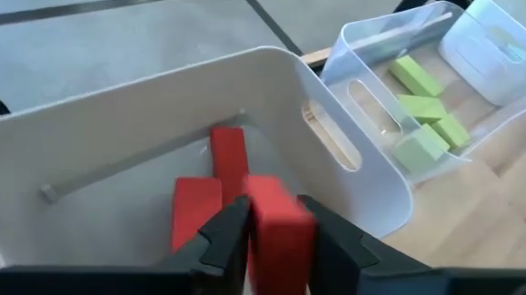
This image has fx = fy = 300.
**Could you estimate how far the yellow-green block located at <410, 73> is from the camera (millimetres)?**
I'd estimate 333 millimetres.

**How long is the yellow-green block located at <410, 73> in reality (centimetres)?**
It's about 6.0 centimetres long.

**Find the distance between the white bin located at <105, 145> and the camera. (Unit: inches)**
7.0 inches.

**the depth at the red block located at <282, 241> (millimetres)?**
Roughly 81 millimetres.

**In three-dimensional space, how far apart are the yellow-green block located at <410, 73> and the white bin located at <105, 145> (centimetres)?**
My estimate is 32.4 centimetres.

